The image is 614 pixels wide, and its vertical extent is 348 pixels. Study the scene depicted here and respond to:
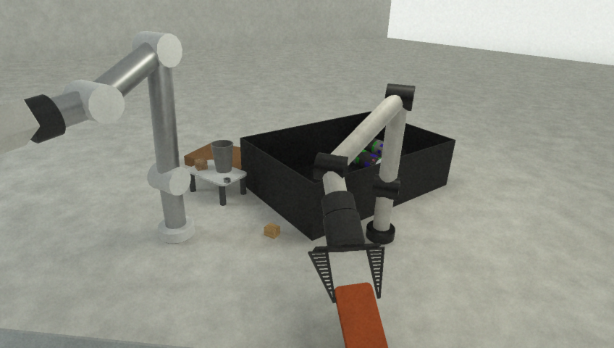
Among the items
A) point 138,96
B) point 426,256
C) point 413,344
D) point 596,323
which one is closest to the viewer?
point 413,344

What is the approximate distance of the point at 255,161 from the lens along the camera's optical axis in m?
1.164

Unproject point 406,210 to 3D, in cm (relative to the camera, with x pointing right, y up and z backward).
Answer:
(31.0, -11.4, -116.2)

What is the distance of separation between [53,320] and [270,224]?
1.684 feet

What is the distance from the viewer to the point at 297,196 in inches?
39.70

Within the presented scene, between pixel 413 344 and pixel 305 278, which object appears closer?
pixel 413 344

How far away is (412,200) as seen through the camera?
48.10 inches

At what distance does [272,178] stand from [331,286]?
1.621 feet

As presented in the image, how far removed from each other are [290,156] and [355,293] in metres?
0.767

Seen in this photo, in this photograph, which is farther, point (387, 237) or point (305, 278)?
point (387, 237)

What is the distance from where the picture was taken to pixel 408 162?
44.85 inches

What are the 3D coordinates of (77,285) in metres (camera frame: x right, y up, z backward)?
(-0.509, -0.247, -0.830)

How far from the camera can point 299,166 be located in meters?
1.414

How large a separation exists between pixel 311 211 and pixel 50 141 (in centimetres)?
130.4

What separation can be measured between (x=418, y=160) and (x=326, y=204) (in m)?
0.543

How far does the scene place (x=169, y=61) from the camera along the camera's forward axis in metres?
0.814

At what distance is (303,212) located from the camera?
1005 millimetres

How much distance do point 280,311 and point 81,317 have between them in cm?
39.8

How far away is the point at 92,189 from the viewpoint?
122.7 cm

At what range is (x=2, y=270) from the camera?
0.865 m

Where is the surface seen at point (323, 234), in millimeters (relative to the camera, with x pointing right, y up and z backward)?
(45, -165, -1022)

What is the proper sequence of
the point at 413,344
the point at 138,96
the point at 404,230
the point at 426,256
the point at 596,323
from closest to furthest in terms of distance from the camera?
the point at 413,344 → the point at 596,323 → the point at 426,256 → the point at 404,230 → the point at 138,96
